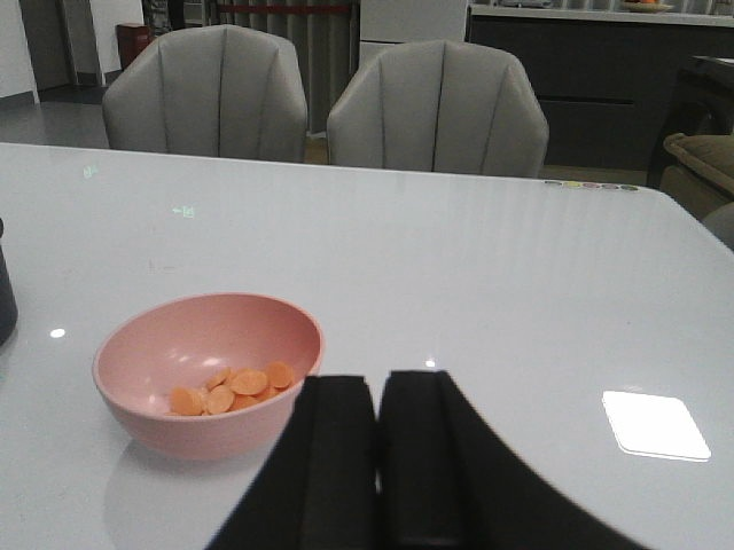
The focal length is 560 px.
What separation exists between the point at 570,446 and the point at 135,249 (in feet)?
1.542

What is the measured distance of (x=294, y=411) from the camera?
0.326 ft

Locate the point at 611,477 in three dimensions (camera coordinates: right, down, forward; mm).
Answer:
(144, 128, 339)

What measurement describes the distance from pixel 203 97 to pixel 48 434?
1.101 metres

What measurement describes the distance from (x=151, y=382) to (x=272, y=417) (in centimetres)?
10.8

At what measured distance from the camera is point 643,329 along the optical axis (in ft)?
1.604

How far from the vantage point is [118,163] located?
2.885ft

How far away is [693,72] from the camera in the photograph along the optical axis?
1.769 metres

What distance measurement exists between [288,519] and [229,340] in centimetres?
34.0

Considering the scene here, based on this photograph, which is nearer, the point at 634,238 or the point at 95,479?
the point at 95,479

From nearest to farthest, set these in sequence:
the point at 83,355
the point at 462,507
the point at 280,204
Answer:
1. the point at 462,507
2. the point at 83,355
3. the point at 280,204

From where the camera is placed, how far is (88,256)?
58.7cm

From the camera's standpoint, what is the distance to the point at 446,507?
3.15 inches

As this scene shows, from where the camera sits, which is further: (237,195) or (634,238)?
(237,195)

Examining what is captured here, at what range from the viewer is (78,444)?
13.74 inches

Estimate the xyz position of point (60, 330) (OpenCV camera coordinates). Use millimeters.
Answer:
(-252, 55, 458)

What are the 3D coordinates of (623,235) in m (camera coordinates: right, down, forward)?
(0.300, -0.033, 0.675)

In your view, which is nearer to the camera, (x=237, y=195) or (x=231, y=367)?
(x=231, y=367)

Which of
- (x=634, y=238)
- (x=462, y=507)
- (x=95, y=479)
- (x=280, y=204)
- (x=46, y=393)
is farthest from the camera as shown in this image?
(x=280, y=204)

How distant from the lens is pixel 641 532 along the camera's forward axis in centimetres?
30.4

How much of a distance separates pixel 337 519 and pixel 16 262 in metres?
0.602

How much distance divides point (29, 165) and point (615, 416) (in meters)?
0.865

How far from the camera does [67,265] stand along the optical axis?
0.566 meters
